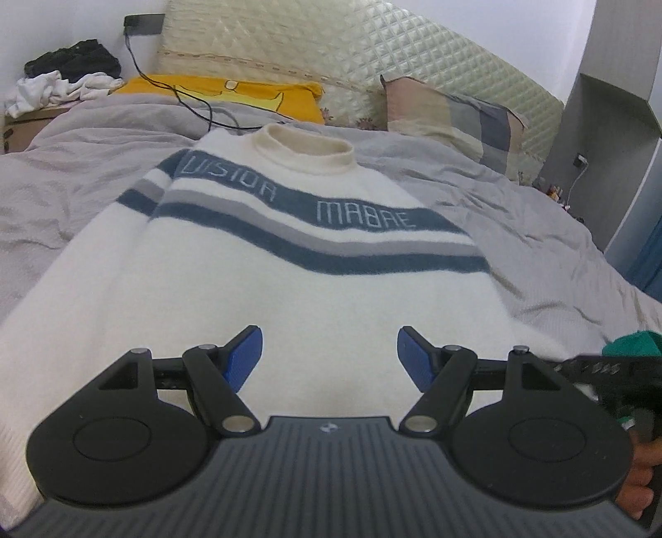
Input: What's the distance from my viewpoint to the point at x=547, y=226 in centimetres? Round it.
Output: 77
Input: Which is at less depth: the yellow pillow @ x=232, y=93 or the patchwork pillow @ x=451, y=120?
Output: yellow pillow
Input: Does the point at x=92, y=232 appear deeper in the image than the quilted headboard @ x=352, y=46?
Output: nope
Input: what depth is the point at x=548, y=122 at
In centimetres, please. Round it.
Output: 116
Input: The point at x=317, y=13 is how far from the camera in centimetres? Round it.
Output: 85
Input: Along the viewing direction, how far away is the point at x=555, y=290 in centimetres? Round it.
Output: 47
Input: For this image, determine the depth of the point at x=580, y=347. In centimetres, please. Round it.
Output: 35
